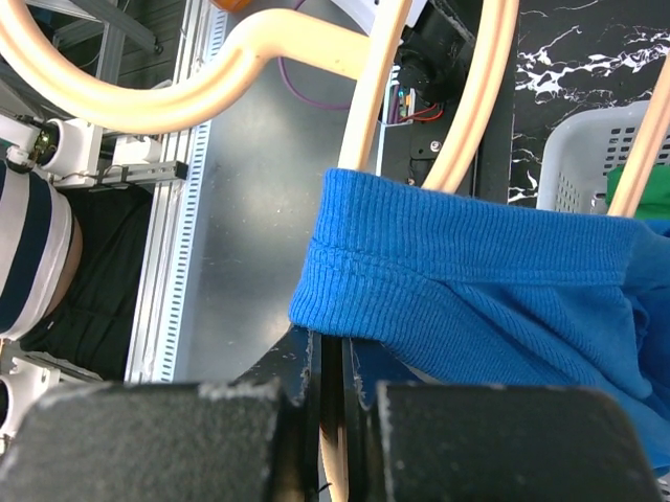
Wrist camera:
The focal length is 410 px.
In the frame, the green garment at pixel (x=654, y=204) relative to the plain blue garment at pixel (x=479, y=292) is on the right.
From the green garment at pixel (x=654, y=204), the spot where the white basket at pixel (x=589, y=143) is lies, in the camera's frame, 5 cm left, 6 cm up and 2 cm forward.
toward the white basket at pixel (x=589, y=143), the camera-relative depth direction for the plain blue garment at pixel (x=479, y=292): farther
